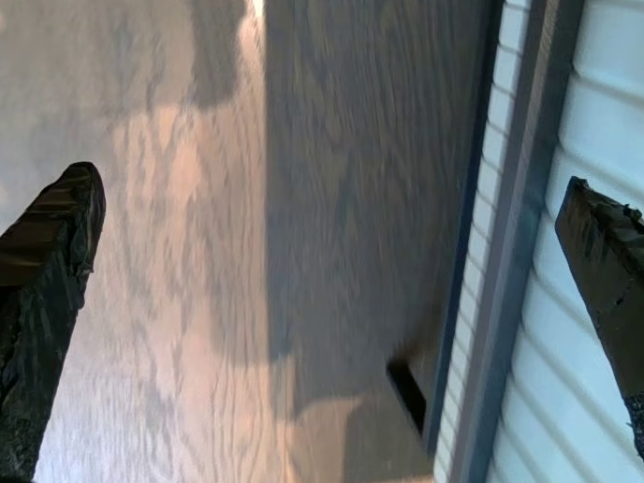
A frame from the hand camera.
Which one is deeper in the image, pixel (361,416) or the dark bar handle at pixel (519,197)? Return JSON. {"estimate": "pixel (361,416)"}
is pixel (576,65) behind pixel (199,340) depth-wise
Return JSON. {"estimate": false}
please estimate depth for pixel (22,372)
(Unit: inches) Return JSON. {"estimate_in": 3.2}
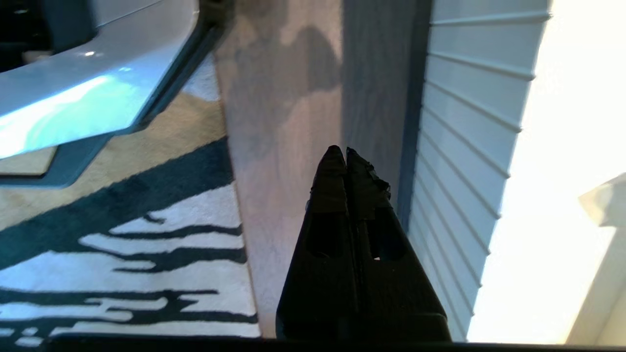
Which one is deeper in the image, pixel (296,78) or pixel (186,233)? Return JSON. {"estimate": "pixel (186,233)"}
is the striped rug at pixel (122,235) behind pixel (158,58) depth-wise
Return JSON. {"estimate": true}
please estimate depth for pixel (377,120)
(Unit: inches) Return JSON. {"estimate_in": 21.5}
